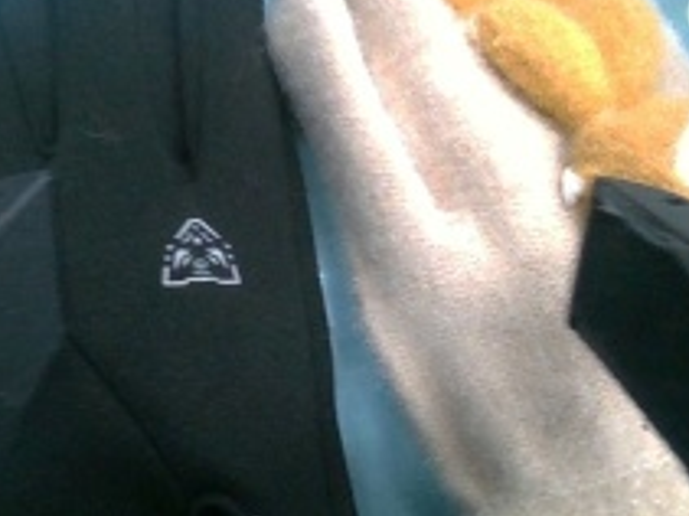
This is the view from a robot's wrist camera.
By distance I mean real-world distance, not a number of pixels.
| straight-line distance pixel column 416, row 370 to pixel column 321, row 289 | 2.6 centimetres |
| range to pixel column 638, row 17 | 14.2 centimetres |
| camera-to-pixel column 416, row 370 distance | 13.4 centimetres |
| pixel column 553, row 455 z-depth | 12.2 centimetres |
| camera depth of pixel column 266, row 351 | 13.6 centimetres |
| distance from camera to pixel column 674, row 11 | 15.7 centimetres |
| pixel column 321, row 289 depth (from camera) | 14.6 centimetres |
